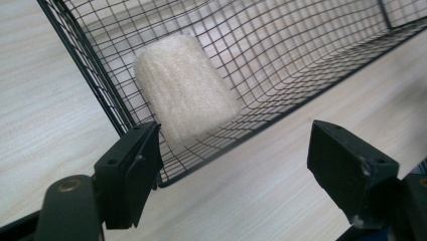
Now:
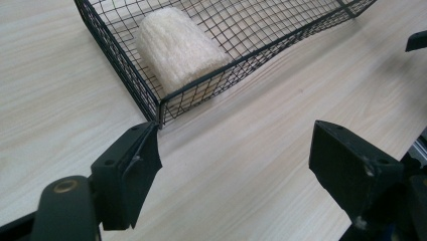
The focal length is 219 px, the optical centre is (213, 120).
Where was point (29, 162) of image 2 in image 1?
[15, 193]
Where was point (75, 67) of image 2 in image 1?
[60, 83]
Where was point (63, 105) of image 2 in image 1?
[49, 130]
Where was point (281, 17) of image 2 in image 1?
[308, 24]
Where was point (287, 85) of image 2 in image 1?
[296, 113]
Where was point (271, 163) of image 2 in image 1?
[262, 196]
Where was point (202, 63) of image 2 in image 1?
[210, 125]
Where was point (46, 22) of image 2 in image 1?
[20, 16]
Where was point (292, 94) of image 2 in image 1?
[299, 124]
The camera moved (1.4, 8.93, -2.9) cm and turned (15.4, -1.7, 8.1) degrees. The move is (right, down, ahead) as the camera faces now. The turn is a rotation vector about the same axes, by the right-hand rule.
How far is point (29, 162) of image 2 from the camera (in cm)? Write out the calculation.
Match in image 1: (15, 193)
Lens distortion: small
With the camera's turn undone = (15, 193) rotated by (-15.4, 1.7, -8.1) degrees = (14, 296)
Parallax in y = 296 - 162 = 134 px
Pixels from centre = 296 - 120 = 176 px
Depth = (focal length * move down - pixels from centre * move ahead) / parallax = (219 * 8.93 - 176 * (-2.9)) / 134 = (1955.67 - (-510.4)) / 134 = 2466.07 / 134 = 18.4 cm
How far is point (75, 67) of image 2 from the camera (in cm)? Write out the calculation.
Match in image 1: (60, 83)
Lens distortion: small
With the camera's turn undone = (60, 83) rotated by (-15.4, 1.7, -8.1) degrees = (69, 163)
Parallax in y = 163 - 67 = 96 px
Pixels from centre = 163 - 120 = 43 px
Depth = (focal length * move down - pixels from centre * move ahead) / parallax = (219 * 8.93 - 43 * (-2.9)) / 96 = (1955.67 - (-124.7)) / 96 = 2080.37 / 96 = 21.7 cm
